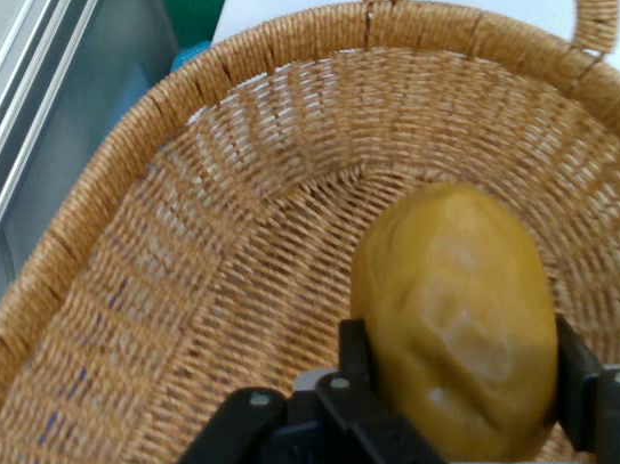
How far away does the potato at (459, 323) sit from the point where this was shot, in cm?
15.2 cm
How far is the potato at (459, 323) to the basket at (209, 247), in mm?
201 mm
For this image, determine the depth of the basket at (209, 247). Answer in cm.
33.5 cm
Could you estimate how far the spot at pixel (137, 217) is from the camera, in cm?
30.9 cm
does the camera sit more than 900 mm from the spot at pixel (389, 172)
No
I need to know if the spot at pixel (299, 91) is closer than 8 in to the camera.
No
